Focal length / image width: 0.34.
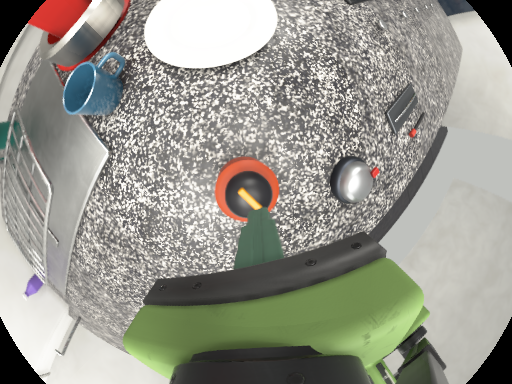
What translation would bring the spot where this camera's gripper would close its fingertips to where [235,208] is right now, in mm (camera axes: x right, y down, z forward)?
(-34, -5, 61)

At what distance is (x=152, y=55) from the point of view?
0.693 feet

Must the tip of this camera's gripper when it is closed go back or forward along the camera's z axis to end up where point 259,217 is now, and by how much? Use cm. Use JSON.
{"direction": "back", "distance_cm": 2.8}

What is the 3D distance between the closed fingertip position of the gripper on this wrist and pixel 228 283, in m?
0.121

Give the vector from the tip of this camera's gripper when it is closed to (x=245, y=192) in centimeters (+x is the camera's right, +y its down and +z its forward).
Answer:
(-1.9, -2.8, 4.7)

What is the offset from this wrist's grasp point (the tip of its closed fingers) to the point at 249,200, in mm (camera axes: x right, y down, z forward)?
(-14, -17, 51)

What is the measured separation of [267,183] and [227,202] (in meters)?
0.065

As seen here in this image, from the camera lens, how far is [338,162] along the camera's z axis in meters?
0.337

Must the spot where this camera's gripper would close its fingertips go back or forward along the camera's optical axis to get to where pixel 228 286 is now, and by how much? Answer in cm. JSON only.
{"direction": "back", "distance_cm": 12.2}

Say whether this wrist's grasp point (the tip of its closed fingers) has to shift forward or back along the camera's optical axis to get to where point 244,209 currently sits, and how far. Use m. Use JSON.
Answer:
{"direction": "forward", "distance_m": 0.062}

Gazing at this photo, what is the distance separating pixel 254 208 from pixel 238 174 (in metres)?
0.054

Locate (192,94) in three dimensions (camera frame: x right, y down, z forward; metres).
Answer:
(-0.112, -0.172, 0.255)

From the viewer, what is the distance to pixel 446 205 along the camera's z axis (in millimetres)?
1951

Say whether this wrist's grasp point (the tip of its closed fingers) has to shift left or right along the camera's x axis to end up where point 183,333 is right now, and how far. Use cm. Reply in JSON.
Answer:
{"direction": "left", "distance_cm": 2.9}

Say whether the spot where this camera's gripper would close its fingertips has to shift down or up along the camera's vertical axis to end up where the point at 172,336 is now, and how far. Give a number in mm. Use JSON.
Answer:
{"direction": "down", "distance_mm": 19}

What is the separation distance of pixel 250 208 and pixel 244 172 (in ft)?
0.173

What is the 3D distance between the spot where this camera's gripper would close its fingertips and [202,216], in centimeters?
18.3

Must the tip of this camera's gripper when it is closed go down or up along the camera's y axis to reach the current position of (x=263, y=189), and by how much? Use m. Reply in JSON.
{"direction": "up", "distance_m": 0.032}

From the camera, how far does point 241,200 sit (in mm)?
239

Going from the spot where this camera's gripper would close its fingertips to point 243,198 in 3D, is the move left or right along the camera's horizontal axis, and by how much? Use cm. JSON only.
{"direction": "left", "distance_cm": 2.2}
